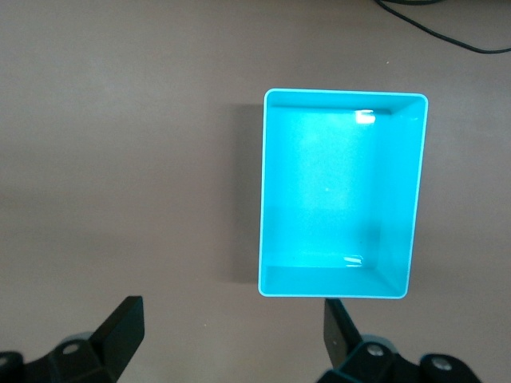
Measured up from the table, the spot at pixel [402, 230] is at 7.5 centimetres.
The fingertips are 39.6 centimetres off the table.
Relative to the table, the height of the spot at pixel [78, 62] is 0.0 centimetres.
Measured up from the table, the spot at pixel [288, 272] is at 2.1 centimetres.
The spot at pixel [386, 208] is 2.4 centimetres above the table.
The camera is 54.7 centimetres above the table.
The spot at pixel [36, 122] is 0.0 centimetres above the table.
